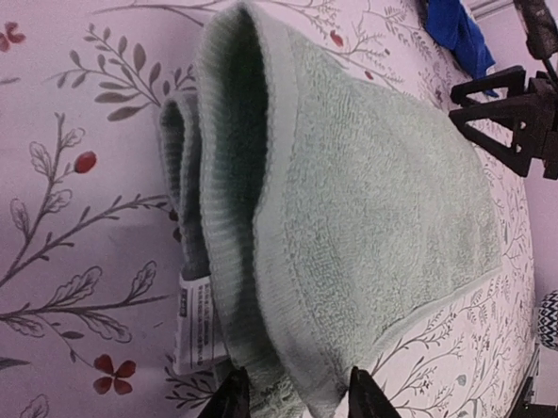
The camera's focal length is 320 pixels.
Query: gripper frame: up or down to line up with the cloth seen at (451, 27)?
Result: Up.
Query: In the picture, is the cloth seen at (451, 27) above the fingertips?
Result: Yes.
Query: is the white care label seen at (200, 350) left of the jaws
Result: Yes.
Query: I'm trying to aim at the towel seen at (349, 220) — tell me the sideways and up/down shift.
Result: 0.018 m right and 0.037 m up.
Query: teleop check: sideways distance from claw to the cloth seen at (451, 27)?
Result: 0.151 m right.
